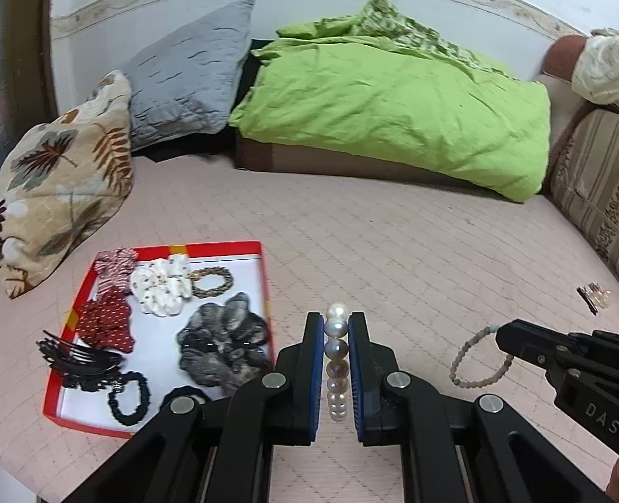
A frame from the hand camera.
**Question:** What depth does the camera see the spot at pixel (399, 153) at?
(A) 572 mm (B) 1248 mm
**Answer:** (A) 572 mm

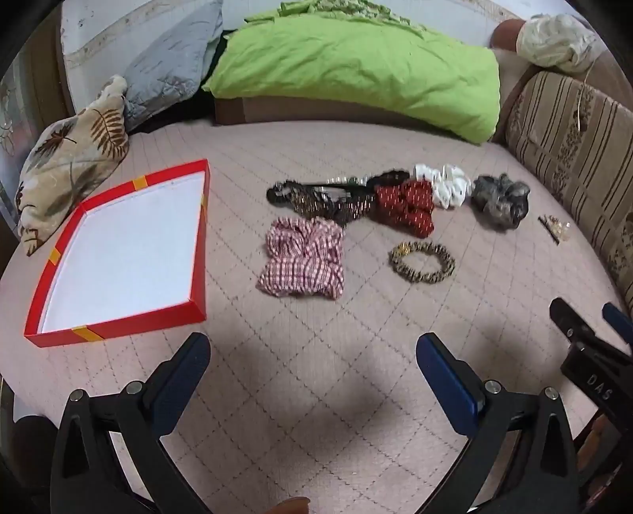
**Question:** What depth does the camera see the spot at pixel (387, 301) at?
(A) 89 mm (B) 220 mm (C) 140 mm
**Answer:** (B) 220 mm

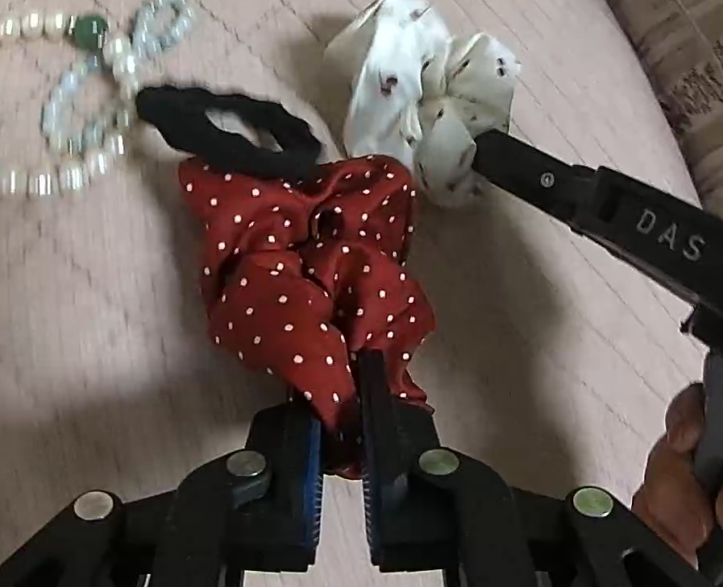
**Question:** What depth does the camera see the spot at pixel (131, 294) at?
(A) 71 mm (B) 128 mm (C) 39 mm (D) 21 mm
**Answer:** (B) 128 mm

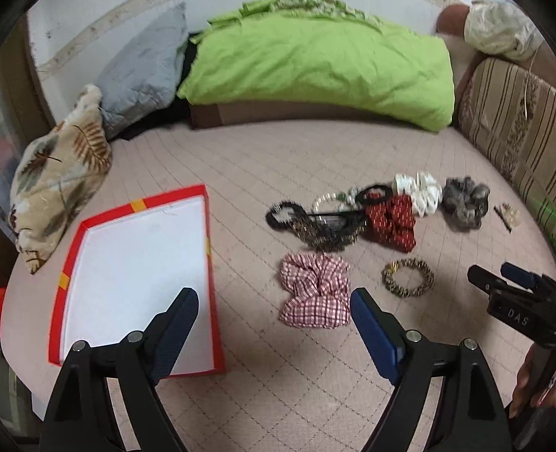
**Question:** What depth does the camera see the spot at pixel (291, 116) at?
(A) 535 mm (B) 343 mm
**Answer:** (A) 535 mm

